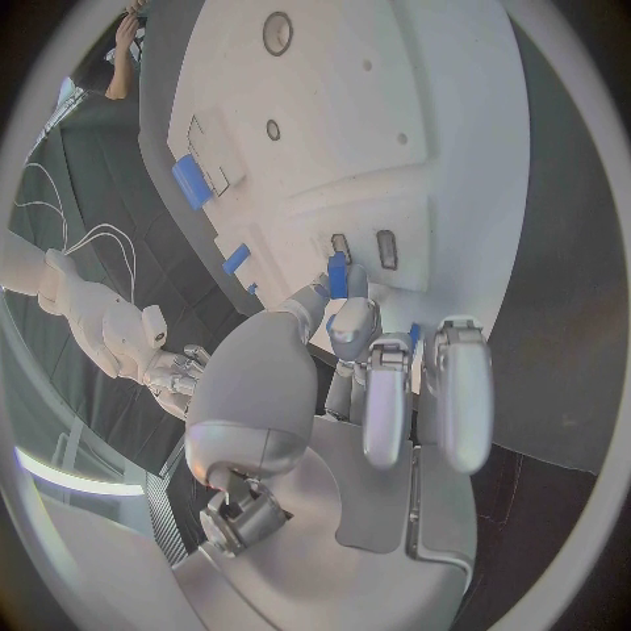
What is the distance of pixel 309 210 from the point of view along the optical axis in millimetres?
129

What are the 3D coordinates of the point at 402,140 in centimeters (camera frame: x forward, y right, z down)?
(6.1, 3.9, -6.6)

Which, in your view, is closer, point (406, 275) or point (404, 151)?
point (404, 151)

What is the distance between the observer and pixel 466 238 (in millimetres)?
75

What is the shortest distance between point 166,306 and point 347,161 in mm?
1126

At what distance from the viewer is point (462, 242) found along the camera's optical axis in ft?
0.26

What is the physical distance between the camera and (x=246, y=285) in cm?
31.4

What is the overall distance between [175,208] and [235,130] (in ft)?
1.42

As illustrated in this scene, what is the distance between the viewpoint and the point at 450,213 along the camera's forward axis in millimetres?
73

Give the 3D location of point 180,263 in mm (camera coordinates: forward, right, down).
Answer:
(820, -785, -253)

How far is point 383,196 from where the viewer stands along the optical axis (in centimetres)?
9.0

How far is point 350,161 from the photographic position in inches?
3.27

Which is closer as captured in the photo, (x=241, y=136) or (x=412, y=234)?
(x=412, y=234)

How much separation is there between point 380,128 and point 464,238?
0.07 meters

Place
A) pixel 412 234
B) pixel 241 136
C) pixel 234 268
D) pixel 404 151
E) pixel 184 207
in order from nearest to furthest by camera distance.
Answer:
pixel 404 151 < pixel 412 234 < pixel 241 136 < pixel 234 268 < pixel 184 207

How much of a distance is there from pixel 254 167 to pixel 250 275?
157 millimetres

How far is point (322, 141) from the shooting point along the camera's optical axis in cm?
8.4

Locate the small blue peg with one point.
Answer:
(337, 276)
